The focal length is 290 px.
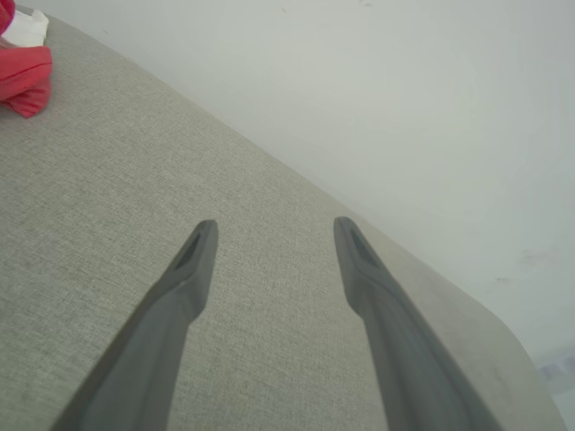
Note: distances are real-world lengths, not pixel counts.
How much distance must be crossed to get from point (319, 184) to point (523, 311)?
75.1 cm

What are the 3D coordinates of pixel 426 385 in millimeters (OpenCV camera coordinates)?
(26, 32, 55)

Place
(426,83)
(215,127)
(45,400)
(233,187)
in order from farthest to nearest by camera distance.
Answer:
(426,83) > (215,127) > (233,187) > (45,400)

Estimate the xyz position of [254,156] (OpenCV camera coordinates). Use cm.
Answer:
(-4.8, -8.5, 41.7)

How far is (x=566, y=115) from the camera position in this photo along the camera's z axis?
0.541 m

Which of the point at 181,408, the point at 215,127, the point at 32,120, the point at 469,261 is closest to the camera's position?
the point at 181,408

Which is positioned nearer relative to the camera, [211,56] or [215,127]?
[215,127]

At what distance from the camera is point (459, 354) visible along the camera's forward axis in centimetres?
38.6

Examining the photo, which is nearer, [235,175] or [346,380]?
[346,380]

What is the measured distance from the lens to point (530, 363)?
0.577m

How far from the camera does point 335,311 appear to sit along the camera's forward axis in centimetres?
29.6

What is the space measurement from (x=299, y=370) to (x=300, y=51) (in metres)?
0.522

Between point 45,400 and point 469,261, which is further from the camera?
point 469,261

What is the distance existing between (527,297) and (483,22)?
2.480ft

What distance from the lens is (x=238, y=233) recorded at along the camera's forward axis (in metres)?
0.284

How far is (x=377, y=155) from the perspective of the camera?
2.072 ft

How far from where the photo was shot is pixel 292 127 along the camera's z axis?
615mm

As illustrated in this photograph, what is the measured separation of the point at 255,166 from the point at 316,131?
266 mm

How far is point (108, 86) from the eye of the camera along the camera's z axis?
1.047ft

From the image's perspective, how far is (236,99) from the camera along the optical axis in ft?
1.948

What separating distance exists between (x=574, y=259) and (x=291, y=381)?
0.904 meters

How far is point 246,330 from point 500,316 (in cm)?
96.8

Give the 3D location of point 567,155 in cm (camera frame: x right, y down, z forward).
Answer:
(59.0, -12.7, 58.5)
